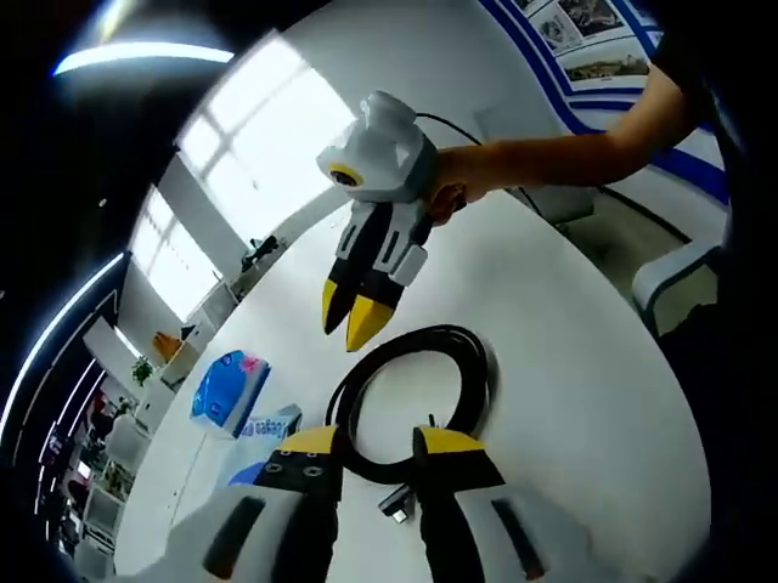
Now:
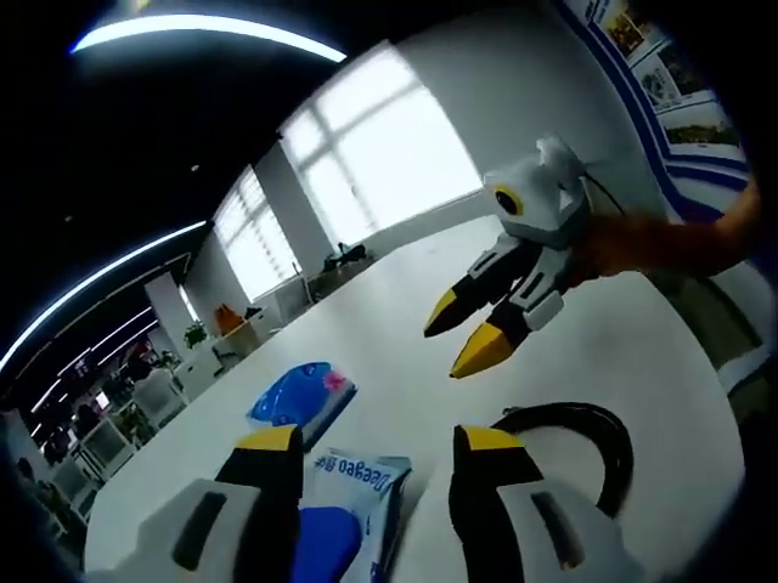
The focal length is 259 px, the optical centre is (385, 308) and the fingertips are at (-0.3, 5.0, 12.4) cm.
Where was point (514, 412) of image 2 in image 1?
[380, 346]
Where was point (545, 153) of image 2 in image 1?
[369, 115]
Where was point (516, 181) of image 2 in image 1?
[346, 155]
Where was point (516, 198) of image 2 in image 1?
[351, 172]
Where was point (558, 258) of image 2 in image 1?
[409, 211]
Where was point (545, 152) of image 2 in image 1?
[369, 113]
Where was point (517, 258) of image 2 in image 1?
[374, 223]
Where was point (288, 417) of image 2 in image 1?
[217, 404]
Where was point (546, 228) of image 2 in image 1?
[390, 188]
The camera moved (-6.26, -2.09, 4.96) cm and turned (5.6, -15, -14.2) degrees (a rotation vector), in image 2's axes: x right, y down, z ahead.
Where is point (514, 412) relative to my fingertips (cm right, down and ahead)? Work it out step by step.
Match in image 1: (380, 346)
Lens distortion: too large to triangulate
Depth ~ 18.5 cm
Right of the camera ~ 10.9 cm
Down from the camera ~ 8.8 cm
From the fingertips = (right, down, depth) - fingertips = (10.9, 8.8, 18.5) - (-0.3, 5.0, 12.4) = (11.2, 3.8, 6.1) cm
Would closing now pinch that exact spot? no
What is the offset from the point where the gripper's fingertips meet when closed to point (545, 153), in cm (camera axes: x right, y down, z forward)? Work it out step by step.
Match in image 1: (369, 115)
Lens distortion: too large to triangulate
Depth ~ 13.7 cm
Right of the camera ~ 11.8 cm
Down from the camera ~ -11.4 cm
From the fingertips = (right, down, depth) - fingertips = (11.8, -11.4, 13.7) - (-0.3, 5.0, 12.4) = (12.1, -16.4, 1.3) cm
Would closing now pinch that exact spot? no
